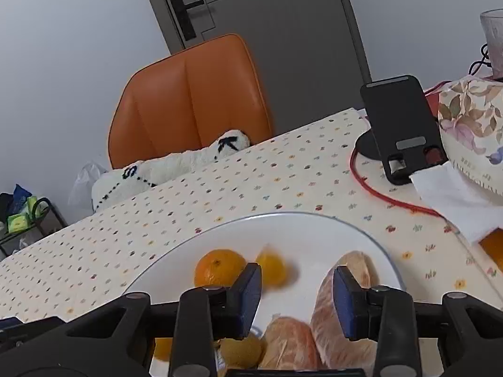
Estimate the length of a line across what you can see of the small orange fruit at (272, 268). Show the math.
True size ≈ 3.1 cm
Opposite edges: (266, 246), (277, 287)
Size in pixels = sqrt((277 - 266)^2 + (287 - 246)^2) = 42 px
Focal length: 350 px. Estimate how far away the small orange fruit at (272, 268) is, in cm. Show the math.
Distance from the camera = focal length * true size / size in pixels = 350 * 3.1 / 42 = 25.8 cm
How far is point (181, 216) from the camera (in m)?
0.398
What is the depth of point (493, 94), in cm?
21.9
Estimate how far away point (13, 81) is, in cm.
131.4
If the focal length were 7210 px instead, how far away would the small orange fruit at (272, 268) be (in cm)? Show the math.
Distance from the camera = focal length * true size / size in pixels = 7210 * 3.1 / 42 = 532.2 cm
